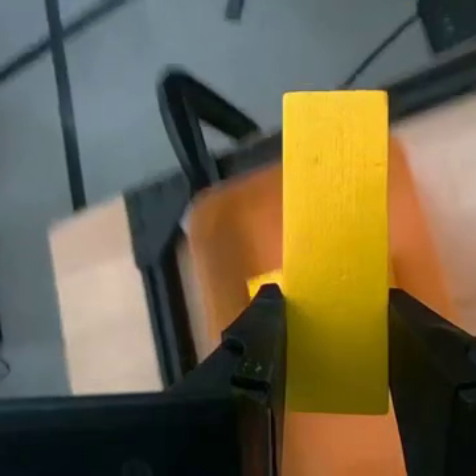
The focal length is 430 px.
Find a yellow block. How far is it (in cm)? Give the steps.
Location: (335, 120)
Endpoints: (335, 91), (335, 411)
Size in the image = 411 - 91 = 320 px
True size: about 7.0 cm
Distance from the camera = focal length * true size / size in the image = 430 * 7.0 / 320 = 9.4 cm
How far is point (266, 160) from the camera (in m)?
0.284
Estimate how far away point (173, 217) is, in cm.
29.9
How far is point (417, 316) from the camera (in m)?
0.091
